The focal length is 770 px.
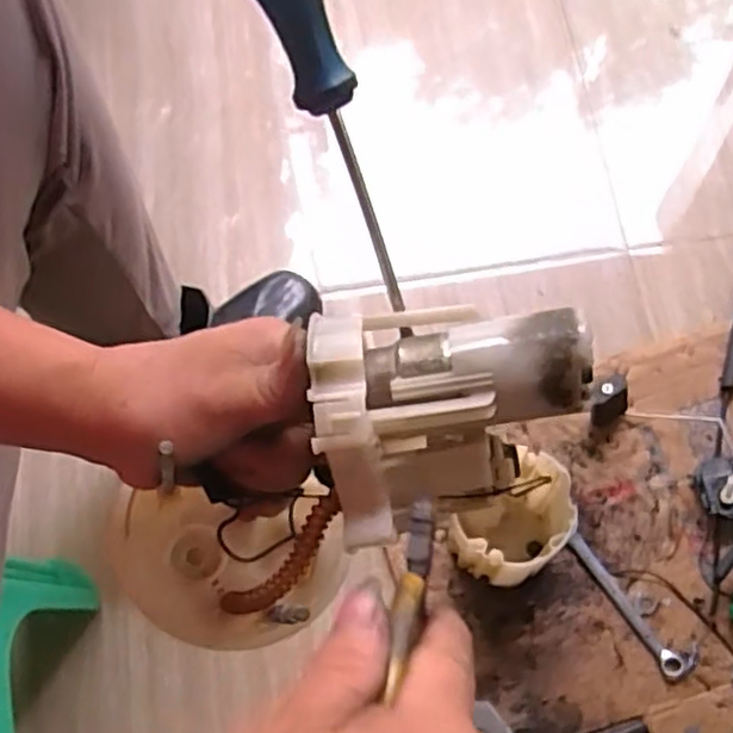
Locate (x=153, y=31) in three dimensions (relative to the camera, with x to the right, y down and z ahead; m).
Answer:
(-0.265, -0.410, 1.064)

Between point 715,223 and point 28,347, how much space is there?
0.766m

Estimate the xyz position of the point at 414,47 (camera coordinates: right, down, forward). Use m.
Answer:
(0.068, -0.413, 1.100)

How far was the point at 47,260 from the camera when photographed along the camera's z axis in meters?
0.484

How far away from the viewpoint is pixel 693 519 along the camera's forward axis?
705 mm

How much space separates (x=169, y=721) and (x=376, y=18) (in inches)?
36.02

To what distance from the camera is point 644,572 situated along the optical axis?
0.686m

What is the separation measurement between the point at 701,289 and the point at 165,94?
712 mm

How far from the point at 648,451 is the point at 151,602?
1.777 feet

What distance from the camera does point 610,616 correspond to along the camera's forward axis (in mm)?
673

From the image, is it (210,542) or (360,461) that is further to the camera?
(210,542)

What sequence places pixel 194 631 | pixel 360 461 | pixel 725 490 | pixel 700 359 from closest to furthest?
pixel 360 461 → pixel 194 631 → pixel 725 490 → pixel 700 359

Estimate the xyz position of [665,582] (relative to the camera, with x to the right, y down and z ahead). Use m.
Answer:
(0.281, 0.204, 0.681)

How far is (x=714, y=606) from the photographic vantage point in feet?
2.187

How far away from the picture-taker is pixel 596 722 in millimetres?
636

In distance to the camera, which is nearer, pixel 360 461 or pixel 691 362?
pixel 360 461

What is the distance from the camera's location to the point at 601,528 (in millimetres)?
713

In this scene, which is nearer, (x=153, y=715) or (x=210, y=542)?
(x=210, y=542)

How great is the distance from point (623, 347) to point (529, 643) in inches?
12.46

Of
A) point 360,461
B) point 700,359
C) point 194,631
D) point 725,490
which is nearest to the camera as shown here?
point 360,461

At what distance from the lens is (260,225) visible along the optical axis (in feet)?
2.974

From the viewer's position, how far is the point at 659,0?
93.4 cm
